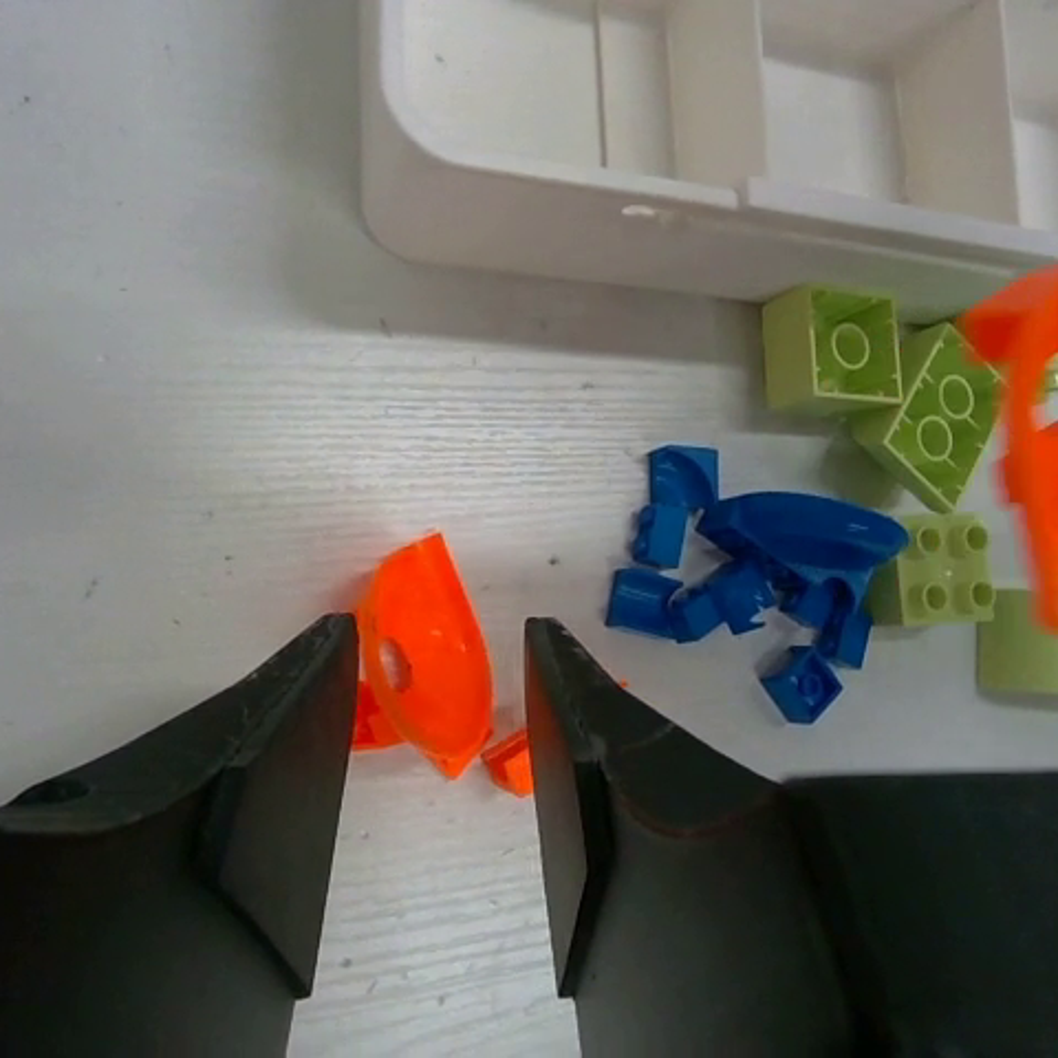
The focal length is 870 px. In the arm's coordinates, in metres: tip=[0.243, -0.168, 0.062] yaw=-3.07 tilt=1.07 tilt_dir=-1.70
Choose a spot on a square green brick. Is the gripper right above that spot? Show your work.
Square green brick: pixel (929, 441)
Spot straight below the gripper: (390, 643)
Error right in the picture ≈ 0.160 m
Error up in the picture ≈ 0.059 m
Picture right, in the arm's axes = (cos(yaw), sin(yaw)) = (cos(-3.07), sin(-3.07)) = (-0.997, -0.072)
Picture up, in the arm's axes = (-sin(yaw), cos(yaw)) = (0.072, -0.997)
Move = error right * picture right + error up * picture up = 0.160 * (-0.997, -0.072) + 0.059 * (0.072, -0.997) = (-0.155, -0.070) m
New position = tip + move = (0.243, -0.168) + (-0.155, -0.070) = (0.088, -0.238) m
Distance to move = sqrt((-0.155)^2 + (-0.070)^2) = 0.170 m
Lined up (within 0.02 m)? 0.170 >= 0.02, so no
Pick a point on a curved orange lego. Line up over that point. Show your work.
Curved orange lego: pixel (419, 633)
Spot straight below the gripper: (390, 643)
Error right in the picture ≈ 0.006 m
Error up in the picture ≈ 0.003 m
Picture right, in the arm's axes = (cos(yaw), sin(yaw)) = (cos(-3.07), sin(-3.07)) = (-0.997, -0.072)
Picture up, in the arm's axes = (-sin(yaw), cos(yaw)) = (0.072, -0.997)
Move = error right * picture right + error up * picture up = 0.006 * (-0.997, -0.072) + 0.003 * (0.072, -0.997) = (-0.006, -0.003) m
New position = tip + move = (0.243, -0.168) + (-0.006, -0.003) = (0.237, -0.171) m
Distance to move = sqrt((-0.006)^2 + (-0.003)^2) = 0.007 m
Lined up before the move (within 0.02 m)? 0.007 < 0.02, so yes
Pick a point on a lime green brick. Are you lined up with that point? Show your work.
Lime green brick: pixel (1021, 660)
Spot straight below the gripper: (390, 643)
Error right in the picture ≈ 0.200 m
Error up in the picture ≈ -0.005 m
Picture right, in the arm's axes = (cos(yaw), sin(yaw)) = (cos(-3.07), sin(-3.07)) = (-0.997, -0.072)
Picture up, in the arm's axes = (-sin(yaw), cos(yaw)) = (0.072, -0.997)
Move = error right * picture right + error up * picture up = 0.200 * (-0.997, -0.072) + (-0.005) * (0.072, -0.997) = (-0.200, -0.009) m
New position = tip + move = (0.243, -0.168) + (-0.200, -0.009) = (0.043, -0.177) m
Distance to move = sqrt((-0.200)^2 + (-0.009)^2) = 0.200 m
Lined up (within 0.02 m)? 0.200 >= 0.02, so no
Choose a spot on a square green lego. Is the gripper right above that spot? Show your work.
Square green lego: pixel (829, 340)
Spot straight below the gripper: (390, 643)
Error right in the picture ≈ 0.120 m
Error up in the picture ≈ 0.082 m
Picture right, in the arm's axes = (cos(yaw), sin(yaw)) = (cos(-3.07), sin(-3.07)) = (-0.997, -0.072)
Picture up, in the arm's axes = (-sin(yaw), cos(yaw)) = (0.072, -0.997)
Move = error right * picture right + error up * picture up = 0.120 * (-0.997, -0.072) + 0.082 * (0.072, -0.997) = (-0.114, -0.090) m
New position = tip + move = (0.243, -0.168) + (-0.114, -0.090) = (0.129, -0.258) m
Distance to move = sqrt((-0.114)^2 + (-0.090)^2) = 0.145 m
Lined up (within 0.02 m)? 0.145 >= 0.02, so no
